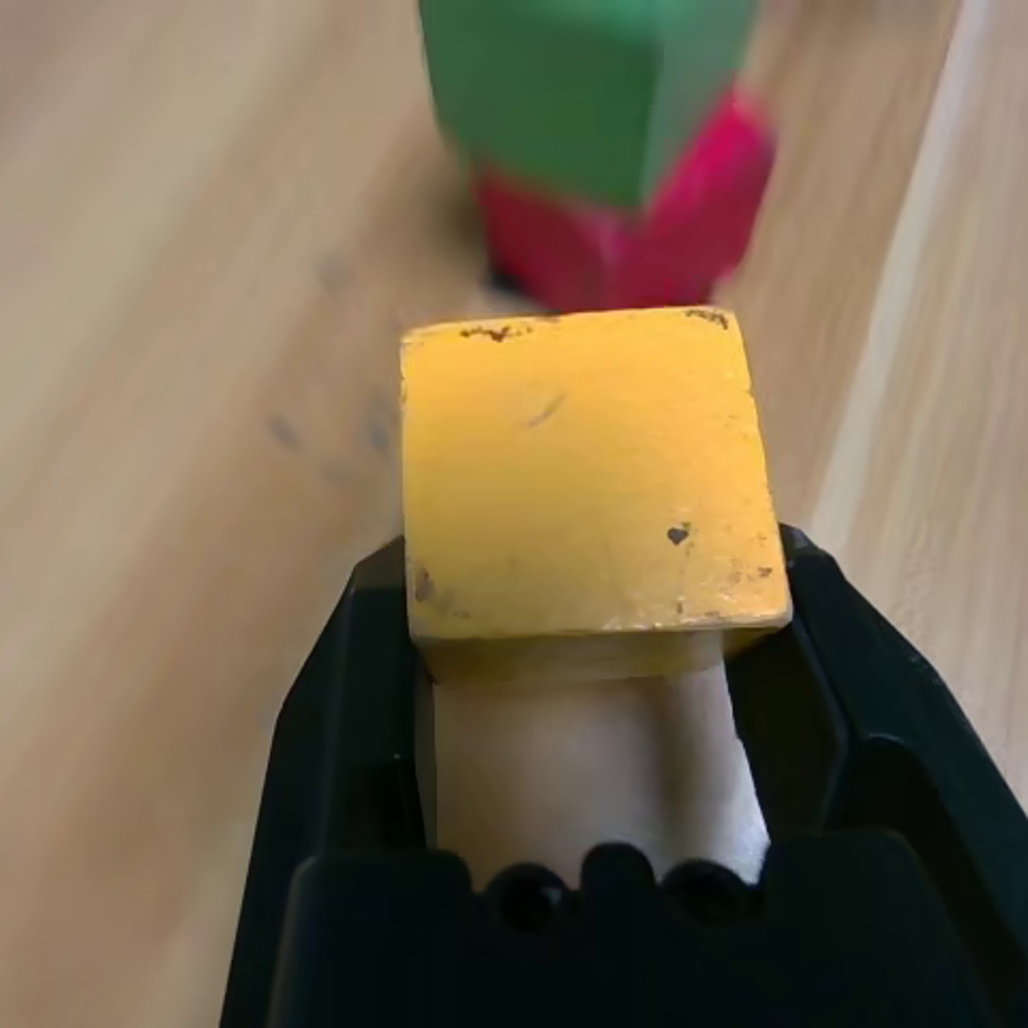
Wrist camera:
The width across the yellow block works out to 4.2 cm.
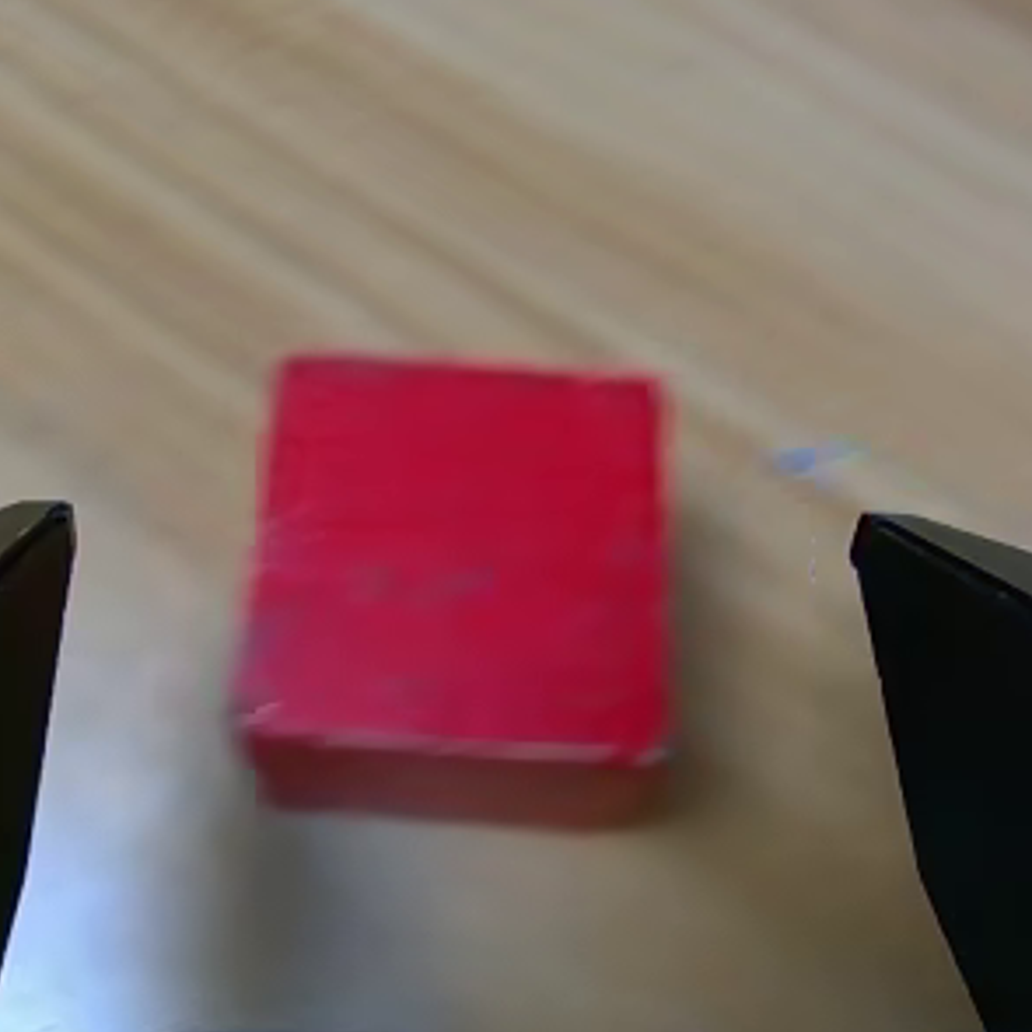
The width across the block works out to 3.8 cm.
